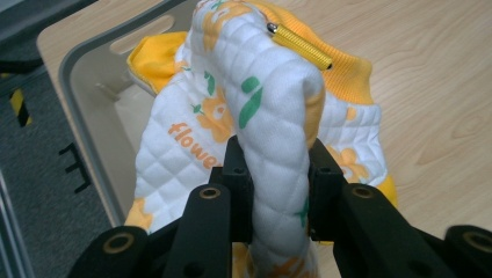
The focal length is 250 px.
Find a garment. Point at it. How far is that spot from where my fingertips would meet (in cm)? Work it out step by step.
Where the fingertips would meet: pixel (267, 155), depth ≈ 11.4 cm
Garment: pixel (238, 87), depth ≈ 8.2 cm
Ahead = object depth − fingertip depth = 8.2 − 11.4 = -3.2 cm
Right of the fingertips ≈ -1.2 cm
Down from the fingertips ≈ -2.4 cm
Total distance = √(ahead² + right² + down²) = √((-3.2)² + (-1.2)² + (-2.4)²) = 4.2 cm
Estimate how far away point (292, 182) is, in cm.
7.5
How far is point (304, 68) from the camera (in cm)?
7.2
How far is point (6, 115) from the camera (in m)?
1.066
